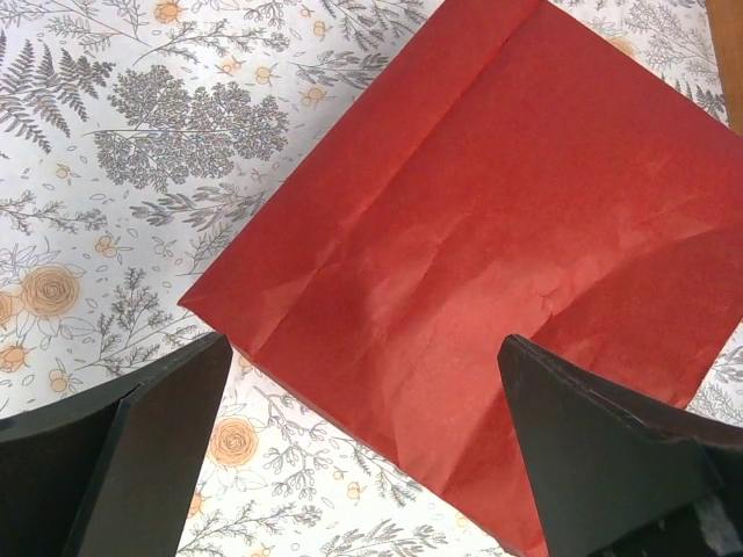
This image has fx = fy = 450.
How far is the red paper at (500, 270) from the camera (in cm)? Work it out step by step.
Physical size ~ 29.5 cm
Endpoints: (361, 440), (657, 80)
Size in the image = sqrt((657 - 361)**2 + (440 - 80)**2) = 466 px
Distance from the camera = focal length * physical size / size in the image = 450 * 29.5 / 466 = 28.5 cm
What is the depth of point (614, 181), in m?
0.276
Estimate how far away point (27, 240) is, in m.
0.341
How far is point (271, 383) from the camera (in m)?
0.368
